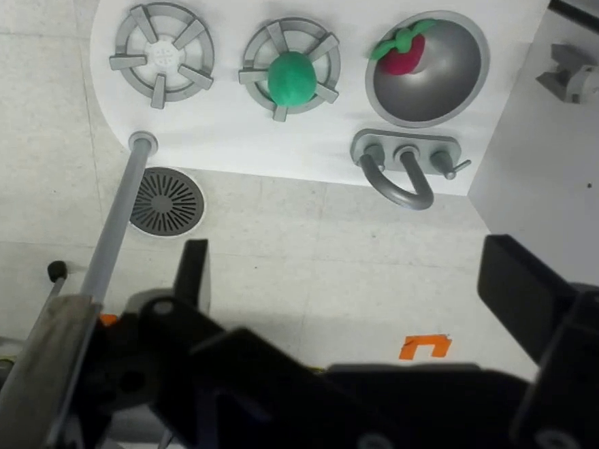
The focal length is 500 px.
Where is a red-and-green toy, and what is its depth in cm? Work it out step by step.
Position in the image: (398, 52)
Endpoints: (396, 31), (418, 62)
Size in pixels = √((418 - 396)² + (62 - 31)²) = 38 px
Physical size ≈ 5.1 cm
Distance from the camera = focal length · physical size / size in pixels = 500 · 5.1 / 38 = 67.1 cm
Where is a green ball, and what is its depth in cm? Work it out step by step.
Position in the image: (293, 82)
Endpoints: (292, 52), (292, 106)
Size in pixels = 106 - 52 = 54 px
Physical size ≈ 6.8 cm
Distance from the camera = focal length · physical size / size in pixels = 500 · 6.8 / 54 = 63.0 cm
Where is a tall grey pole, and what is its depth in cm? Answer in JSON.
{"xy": [141, 141], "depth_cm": 76.0}
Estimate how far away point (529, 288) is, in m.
0.13
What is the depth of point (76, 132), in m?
1.27
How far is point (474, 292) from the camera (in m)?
1.42
